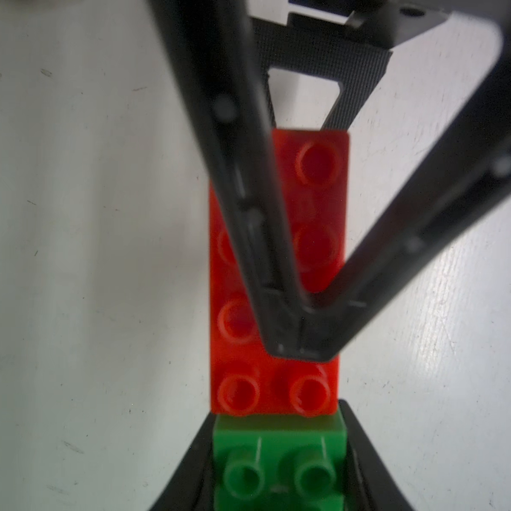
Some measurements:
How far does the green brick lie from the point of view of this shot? 2.7 inches.
